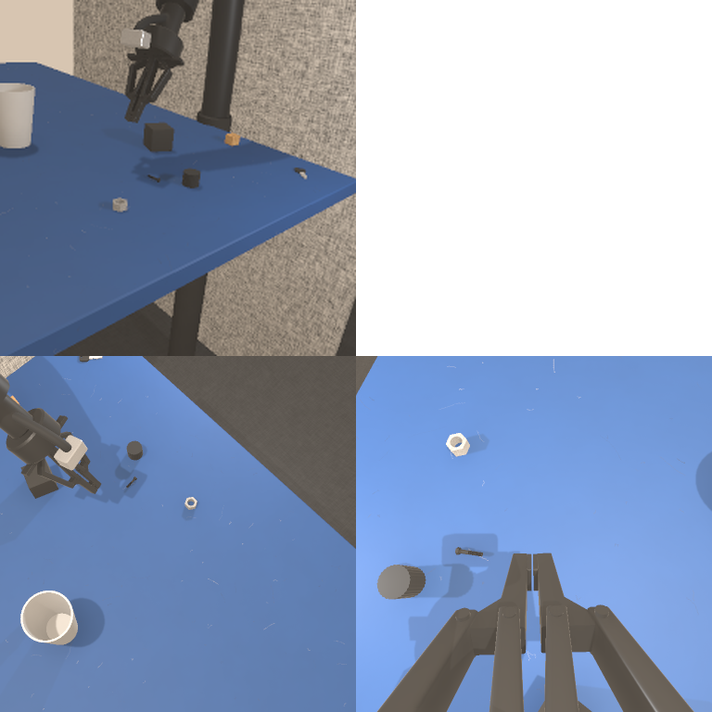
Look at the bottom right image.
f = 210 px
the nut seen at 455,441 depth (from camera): 9.0 inches.
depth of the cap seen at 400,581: 7.0 inches.
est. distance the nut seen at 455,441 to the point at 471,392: 2.7 inches.
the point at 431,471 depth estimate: 8.9 inches.
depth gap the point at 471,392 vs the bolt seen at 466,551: 1.9 inches.
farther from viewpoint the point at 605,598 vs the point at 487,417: The point at 487,417.
